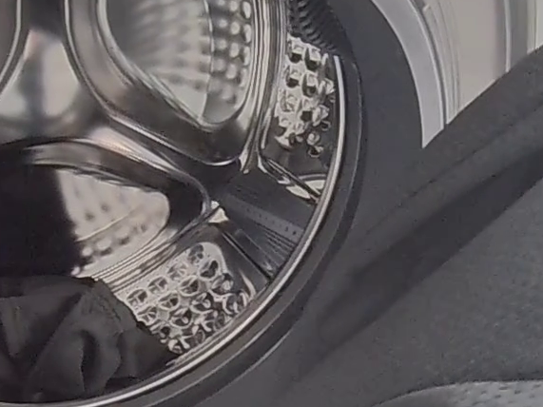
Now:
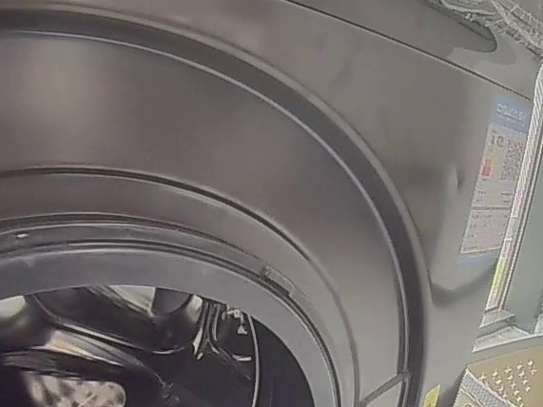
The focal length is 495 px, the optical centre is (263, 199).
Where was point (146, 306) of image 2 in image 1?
[198, 112]
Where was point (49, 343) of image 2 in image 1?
[95, 138]
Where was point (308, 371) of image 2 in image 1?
[423, 114]
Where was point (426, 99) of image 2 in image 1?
out of view
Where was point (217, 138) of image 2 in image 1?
out of view
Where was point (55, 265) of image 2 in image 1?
out of view
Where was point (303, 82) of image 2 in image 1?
out of view
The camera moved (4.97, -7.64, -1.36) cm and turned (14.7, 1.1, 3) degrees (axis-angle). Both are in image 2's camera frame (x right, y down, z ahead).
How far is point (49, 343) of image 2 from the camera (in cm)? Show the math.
Match in image 1: (95, 138)
Lens distortion: too large to triangulate
Depth by eye ≈ 47.4 cm
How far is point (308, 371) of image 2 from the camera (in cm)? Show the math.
Match in image 1: (423, 114)
Lens distortion: too large to triangulate
Depth by eye ≈ 25.5 cm
